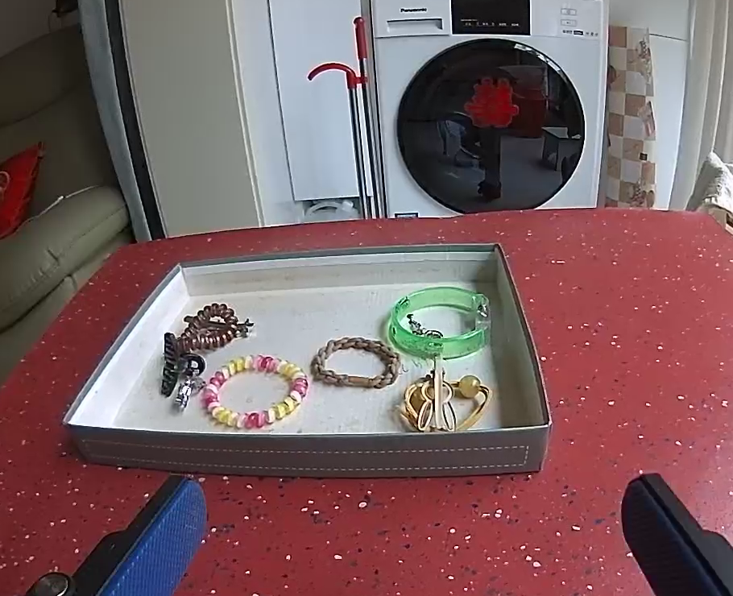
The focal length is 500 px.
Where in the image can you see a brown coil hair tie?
[217, 325]

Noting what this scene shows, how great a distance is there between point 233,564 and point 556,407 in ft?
0.685

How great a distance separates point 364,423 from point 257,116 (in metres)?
0.974

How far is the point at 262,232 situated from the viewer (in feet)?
1.877

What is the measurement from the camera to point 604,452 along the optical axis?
249 millimetres

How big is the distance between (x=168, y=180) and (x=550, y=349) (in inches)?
39.54

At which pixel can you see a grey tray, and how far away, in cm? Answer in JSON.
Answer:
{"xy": [305, 456], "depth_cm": 25.0}

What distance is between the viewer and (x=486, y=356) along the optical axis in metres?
0.328

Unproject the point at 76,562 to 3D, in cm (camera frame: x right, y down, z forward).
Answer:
(-16.9, 14.4, 21.7)

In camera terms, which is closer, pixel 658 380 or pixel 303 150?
pixel 658 380

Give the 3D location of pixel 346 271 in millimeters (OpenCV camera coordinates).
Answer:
(-17, -22, 425)

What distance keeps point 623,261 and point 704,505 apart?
281 millimetres

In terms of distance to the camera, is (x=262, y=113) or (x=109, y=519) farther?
(x=262, y=113)

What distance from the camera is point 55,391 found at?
1.180 feet

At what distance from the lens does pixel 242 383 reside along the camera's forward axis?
332 mm

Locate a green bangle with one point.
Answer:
[438, 321]

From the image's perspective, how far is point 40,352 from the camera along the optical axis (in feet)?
1.352

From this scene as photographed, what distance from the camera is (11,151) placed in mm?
1263

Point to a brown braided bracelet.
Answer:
(355, 363)

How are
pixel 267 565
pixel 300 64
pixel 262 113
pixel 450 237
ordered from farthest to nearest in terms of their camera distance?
1. pixel 300 64
2. pixel 262 113
3. pixel 450 237
4. pixel 267 565

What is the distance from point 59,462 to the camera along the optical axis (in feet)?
0.941

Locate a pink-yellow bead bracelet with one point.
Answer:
(254,390)
